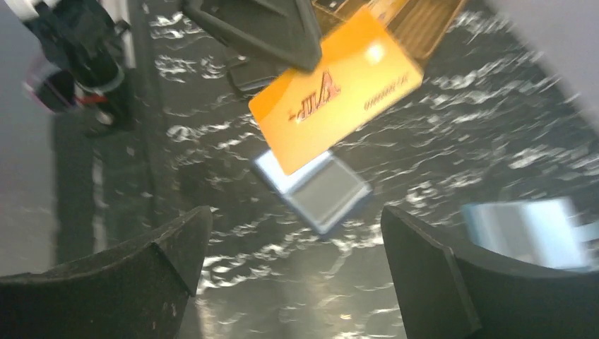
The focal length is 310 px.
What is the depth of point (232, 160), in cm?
44.6
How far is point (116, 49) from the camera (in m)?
0.508
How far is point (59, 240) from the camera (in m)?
0.377
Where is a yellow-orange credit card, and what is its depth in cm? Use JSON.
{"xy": [313, 106], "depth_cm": 16.7}
